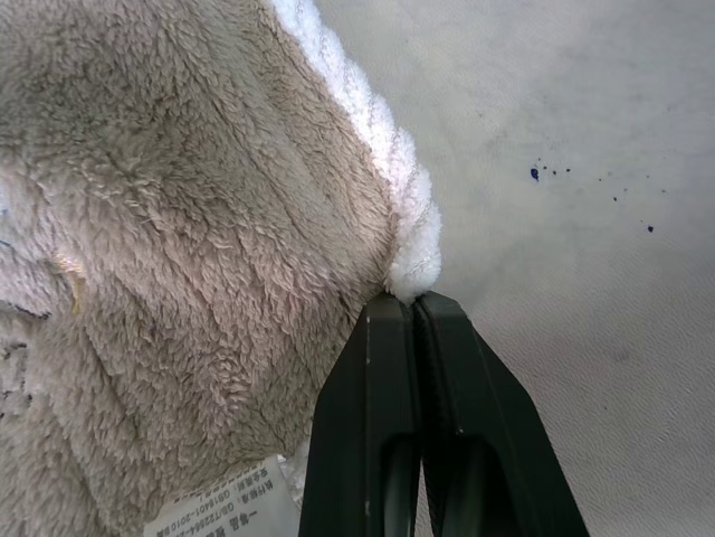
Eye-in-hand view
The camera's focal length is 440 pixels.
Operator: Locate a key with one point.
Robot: This photo doesn't show any key.
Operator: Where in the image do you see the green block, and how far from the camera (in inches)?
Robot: I don't see any green block in this image.
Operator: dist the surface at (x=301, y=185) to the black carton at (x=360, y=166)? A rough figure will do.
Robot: I can't find the black carton in this picture.
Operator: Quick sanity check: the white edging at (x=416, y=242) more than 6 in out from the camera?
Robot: No.
